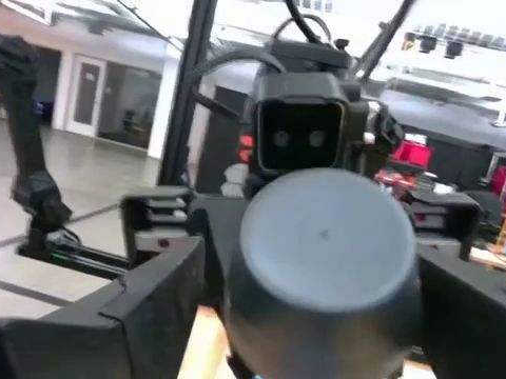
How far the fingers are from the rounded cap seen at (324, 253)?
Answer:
1.5in
